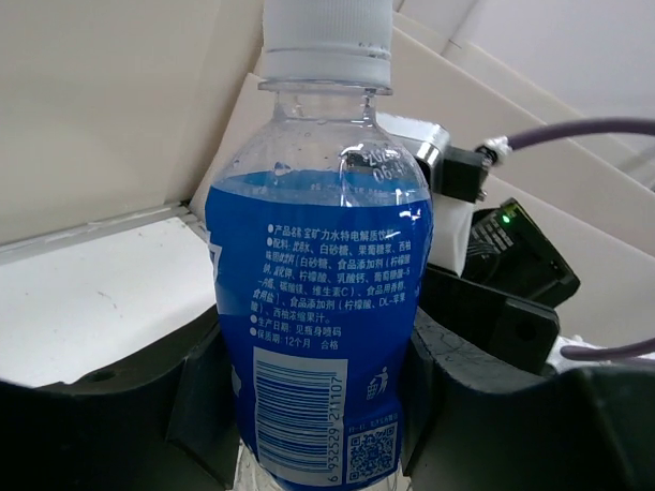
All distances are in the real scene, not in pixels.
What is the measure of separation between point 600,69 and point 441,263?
179.0 centimetres

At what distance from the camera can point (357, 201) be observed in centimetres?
8.0

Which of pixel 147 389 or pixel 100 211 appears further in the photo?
pixel 100 211

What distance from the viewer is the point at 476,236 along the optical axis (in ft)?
0.80

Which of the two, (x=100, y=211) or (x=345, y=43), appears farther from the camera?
(x=100, y=211)

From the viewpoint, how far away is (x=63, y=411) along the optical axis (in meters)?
0.05

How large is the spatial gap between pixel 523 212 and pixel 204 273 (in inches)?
27.68

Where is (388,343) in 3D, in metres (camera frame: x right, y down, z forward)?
(0.013, 0.021, 0.090)

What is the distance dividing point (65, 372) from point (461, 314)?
0.58 meters

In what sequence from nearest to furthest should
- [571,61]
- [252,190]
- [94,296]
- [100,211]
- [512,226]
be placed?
[252,190] < [512,226] < [94,296] < [100,211] < [571,61]

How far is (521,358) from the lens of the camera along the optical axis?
0.16 metres

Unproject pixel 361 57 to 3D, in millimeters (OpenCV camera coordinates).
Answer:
(7, -40, 90)

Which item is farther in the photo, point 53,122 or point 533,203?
point 533,203

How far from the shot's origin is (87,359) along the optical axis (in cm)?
59.4

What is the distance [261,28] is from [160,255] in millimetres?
491

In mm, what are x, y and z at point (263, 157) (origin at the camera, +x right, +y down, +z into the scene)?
(-14, -19, 89)

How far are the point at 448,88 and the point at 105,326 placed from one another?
0.69 metres

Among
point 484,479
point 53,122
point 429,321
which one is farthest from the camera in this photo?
point 53,122

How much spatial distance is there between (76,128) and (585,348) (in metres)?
0.73

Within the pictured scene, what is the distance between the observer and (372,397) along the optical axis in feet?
0.30

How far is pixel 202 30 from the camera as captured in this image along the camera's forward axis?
727 millimetres

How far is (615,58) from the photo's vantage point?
1.51 m

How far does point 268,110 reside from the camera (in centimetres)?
87.8
